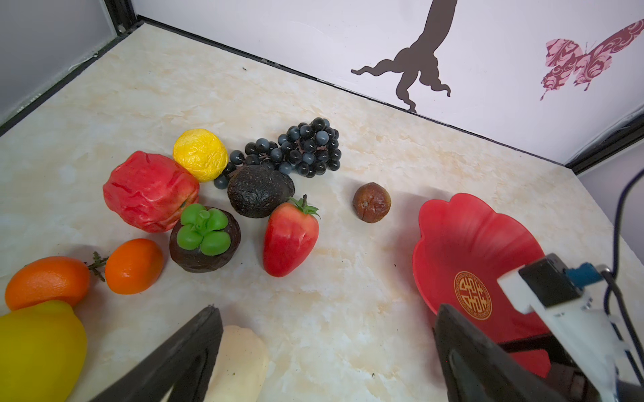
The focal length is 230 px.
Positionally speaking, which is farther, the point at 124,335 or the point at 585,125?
the point at 585,125

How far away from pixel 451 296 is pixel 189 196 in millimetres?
339

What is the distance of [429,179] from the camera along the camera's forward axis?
424mm

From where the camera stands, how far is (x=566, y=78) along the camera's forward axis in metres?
0.520

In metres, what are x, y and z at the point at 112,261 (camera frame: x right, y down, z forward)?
(-0.172, 0.053, 0.182)

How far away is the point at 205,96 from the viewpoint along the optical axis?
360 mm

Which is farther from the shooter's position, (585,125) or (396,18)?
(585,125)

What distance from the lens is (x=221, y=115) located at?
349 mm

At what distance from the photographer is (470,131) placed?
0.618 m

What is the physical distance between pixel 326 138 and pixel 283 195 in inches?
3.73

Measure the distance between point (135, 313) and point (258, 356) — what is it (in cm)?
11.9

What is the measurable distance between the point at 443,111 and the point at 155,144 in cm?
61.3

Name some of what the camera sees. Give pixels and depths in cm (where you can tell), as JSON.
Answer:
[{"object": "fig", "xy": [371, 201], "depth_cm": 29.8}, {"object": "apple", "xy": [149, 191], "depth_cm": 19.6}, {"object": "small lemon", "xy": [200, 155], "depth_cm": 24.4}, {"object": "oranges", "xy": [133, 266], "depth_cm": 18.6}, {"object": "avocado", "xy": [260, 191], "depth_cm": 24.1}, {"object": "big lemon", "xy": [38, 348]}]

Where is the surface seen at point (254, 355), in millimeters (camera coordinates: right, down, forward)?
(-55, 119, 176)

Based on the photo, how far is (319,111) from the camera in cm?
43.0

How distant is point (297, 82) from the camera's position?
457 mm

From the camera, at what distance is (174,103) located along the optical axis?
13.15 inches

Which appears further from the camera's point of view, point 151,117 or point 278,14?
point 278,14
